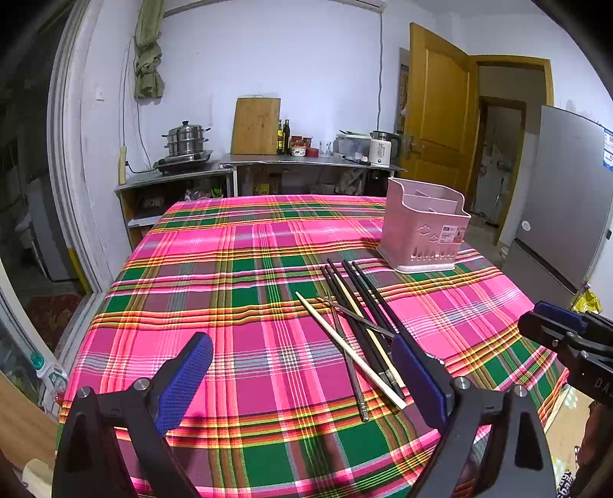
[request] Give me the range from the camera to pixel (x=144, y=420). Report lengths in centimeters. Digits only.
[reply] 4.6
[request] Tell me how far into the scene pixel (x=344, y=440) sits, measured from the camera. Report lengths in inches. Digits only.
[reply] 6.2
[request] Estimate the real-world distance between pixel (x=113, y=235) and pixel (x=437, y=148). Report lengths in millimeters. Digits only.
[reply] 2326
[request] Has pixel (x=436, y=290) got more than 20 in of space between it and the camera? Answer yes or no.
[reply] No.
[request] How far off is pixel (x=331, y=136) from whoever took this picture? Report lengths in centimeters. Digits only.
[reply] 161.7
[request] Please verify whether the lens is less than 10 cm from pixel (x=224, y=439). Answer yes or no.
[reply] No.
